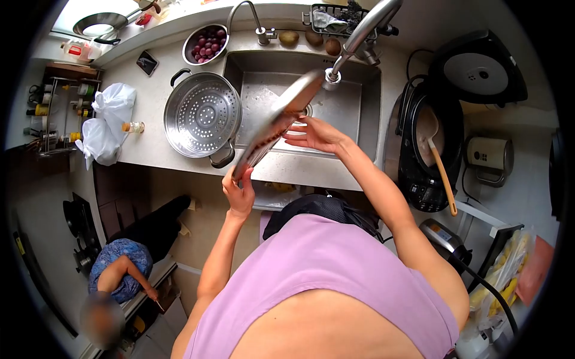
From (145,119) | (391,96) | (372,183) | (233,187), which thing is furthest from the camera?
(145,119)

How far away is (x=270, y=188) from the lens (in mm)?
906

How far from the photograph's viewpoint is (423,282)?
0.470 ft

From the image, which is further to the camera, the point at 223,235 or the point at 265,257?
the point at 223,235

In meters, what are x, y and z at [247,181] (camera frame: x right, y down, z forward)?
(-0.073, 0.013, 0.363)

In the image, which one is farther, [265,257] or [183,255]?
[183,255]

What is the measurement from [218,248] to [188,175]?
4.178 ft

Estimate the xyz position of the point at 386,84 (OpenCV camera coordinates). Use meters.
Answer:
(0.362, -0.318, 0.517)

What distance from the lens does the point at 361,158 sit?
0.384 metres

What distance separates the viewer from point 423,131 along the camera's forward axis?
0.430 m

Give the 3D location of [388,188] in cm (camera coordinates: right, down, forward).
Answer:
(22.1, 2.9, 34.4)

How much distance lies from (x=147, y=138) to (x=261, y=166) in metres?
0.507

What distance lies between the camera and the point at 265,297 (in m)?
0.213

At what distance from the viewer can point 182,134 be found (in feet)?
1.926

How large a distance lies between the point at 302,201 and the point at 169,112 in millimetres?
561

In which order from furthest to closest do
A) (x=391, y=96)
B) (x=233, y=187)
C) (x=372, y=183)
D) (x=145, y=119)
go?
(x=145, y=119)
(x=391, y=96)
(x=372, y=183)
(x=233, y=187)

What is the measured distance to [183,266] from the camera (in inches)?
64.69

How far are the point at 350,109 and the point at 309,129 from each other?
0.407 meters

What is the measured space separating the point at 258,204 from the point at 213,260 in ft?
1.355

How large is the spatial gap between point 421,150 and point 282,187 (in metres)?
0.642

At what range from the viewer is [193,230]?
5.087 ft

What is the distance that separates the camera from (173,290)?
1.599 metres
